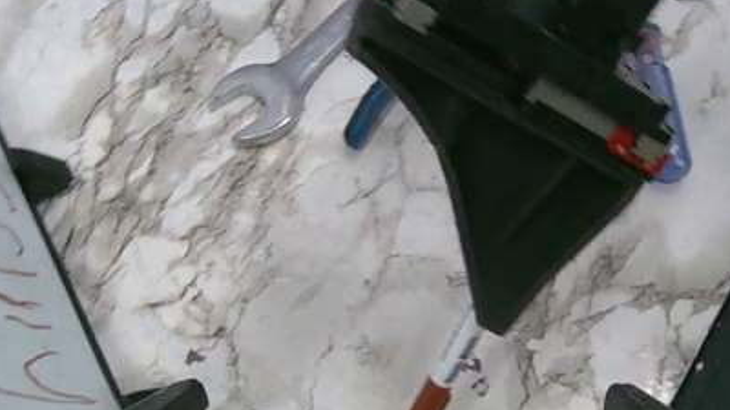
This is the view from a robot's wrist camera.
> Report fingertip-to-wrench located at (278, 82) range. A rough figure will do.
29 centimetres.
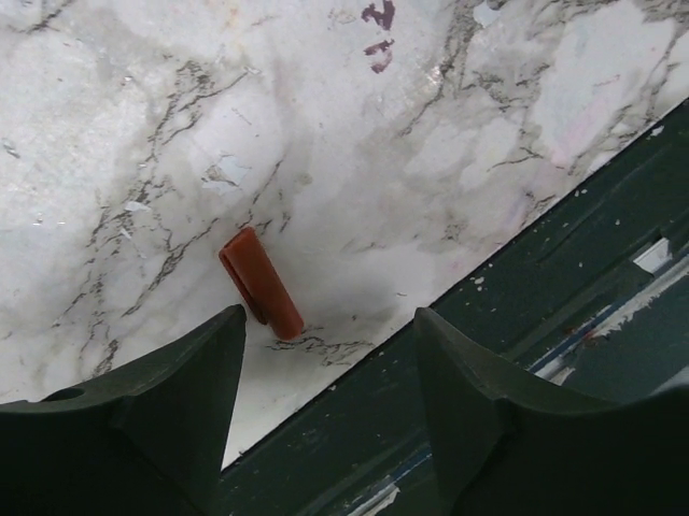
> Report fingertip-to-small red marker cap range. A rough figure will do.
4 centimetres.
